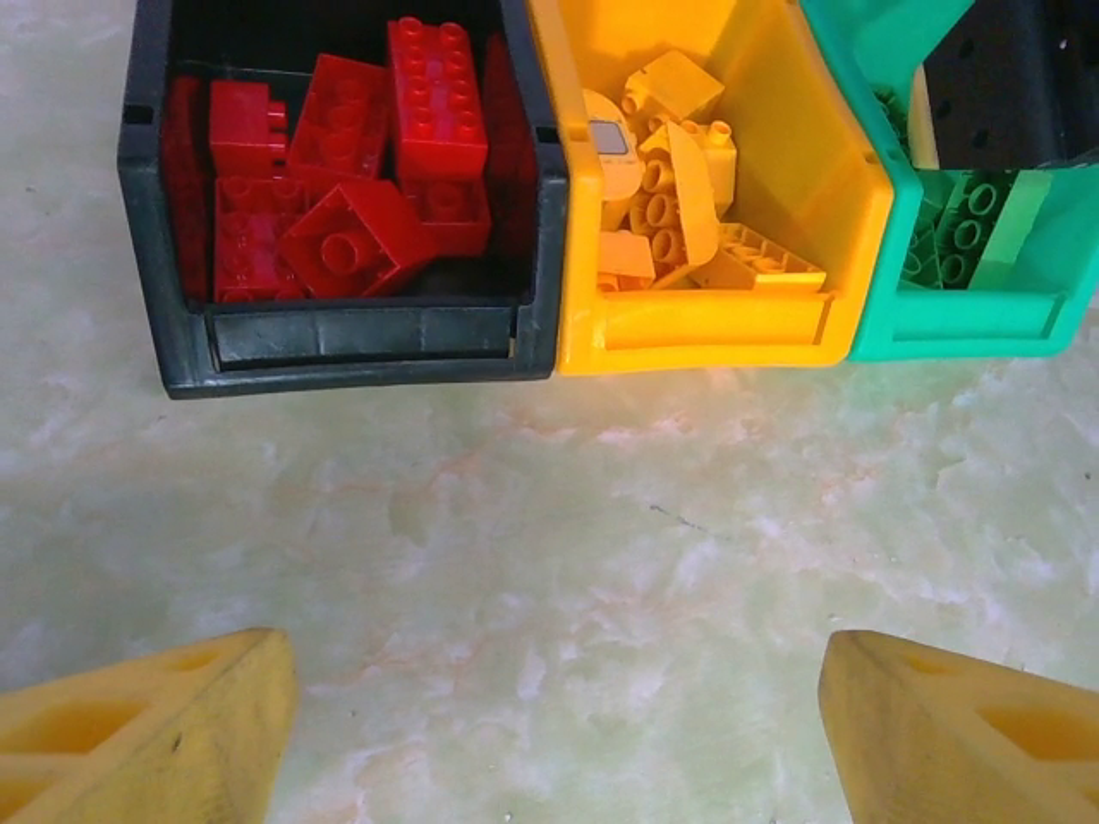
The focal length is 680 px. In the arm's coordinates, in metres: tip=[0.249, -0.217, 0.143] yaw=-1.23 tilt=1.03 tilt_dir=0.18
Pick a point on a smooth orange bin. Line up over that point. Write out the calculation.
Smooth orange bin: at (814, 193)
Spot straight below the gripper: (446, 704)
Offset right in the picture ≈ 0.123 m
Offset up in the picture ≈ 0.188 m
Picture right, in the arm's axes = (cos(yaw), sin(yaw)) = (cos(-1.23), sin(-1.23)) = (0.334, -0.942)
Picture up, in the arm's axes = (-sin(yaw), cos(yaw)) = (0.942, 0.334)
Move = offset right × picture right + offset up × picture up = 0.123 × (0.334, -0.942) + 0.188 × (0.942, 0.334) = (0.218, -0.053) m
Target = tip + move = (0.249, -0.217) + (0.218, -0.053) = (0.467, -0.270) m
Distance to move = √(0.218² + (-0.053)²) = 0.224 m
Already lined up (within 0.02 m)? 0.224 ≥ 0.02, so no
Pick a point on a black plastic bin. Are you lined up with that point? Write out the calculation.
Black plastic bin: at (478, 318)
Spot straight below the gripper: (446, 704)
Offset right in the picture ≈ -0.006 m (measured in the arm's xy plane; from this camera angle, the point appears right of the landing spot)
Offset up in the picture ≈ 0.108 m
Picture right, in the arm's axes = (cos(yaw), sin(yaw)) = (cos(-1.23), sin(-1.23)) = (0.334, -0.942)
Picture up, in the arm's axes = (-sin(yaw), cos(yaw)) = (0.942, 0.334)
Move = offset right × picture right + offset up × picture up = -0.006 × (0.334, -0.942) + 0.108 × (0.942, 0.334) = (0.100, 0.042) m
Target = tip + move = (0.249, -0.217) + (0.100, 0.042) = (0.349, -0.175) m
Distance to move = √(0.100² + 0.042²) = 0.108 m
Lined up (within 0.02 m)? 0.108 ≥ 0.02, so no
